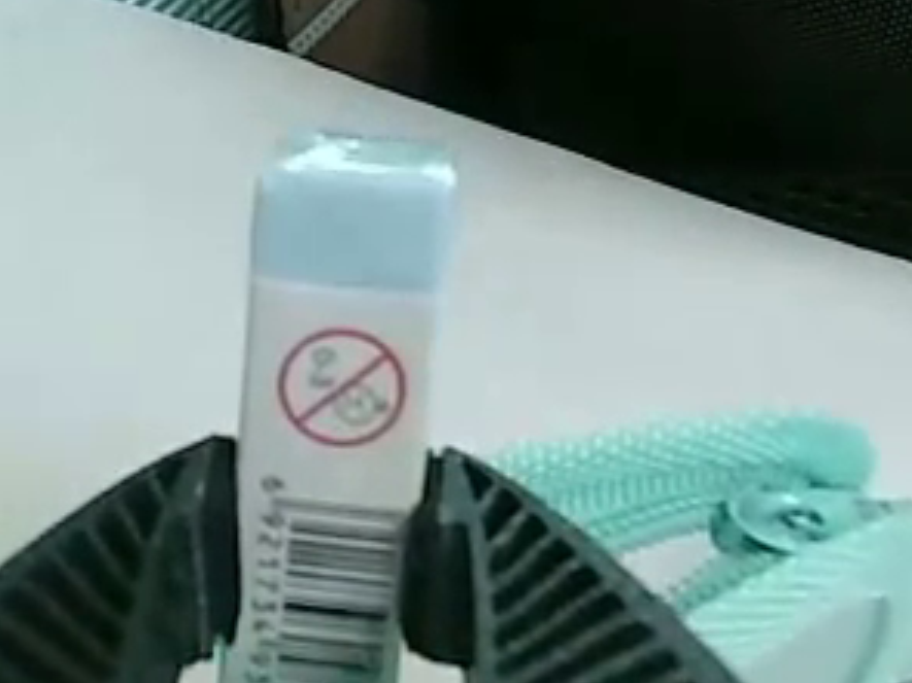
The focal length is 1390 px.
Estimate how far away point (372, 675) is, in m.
0.14
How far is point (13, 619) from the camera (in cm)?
10.7
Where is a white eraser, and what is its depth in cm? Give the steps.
Location: (338, 458)
Opposite edges: (239, 469), (418, 485)
Size in pixels = √((418 - 239)² + (485 - 469)²) = 180 px
True size ≈ 1.7 cm
Distance from the camera = focal length × true size / size in pixels = 1390 × 1.7 / 180 = 13.1 cm
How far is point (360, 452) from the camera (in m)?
0.13
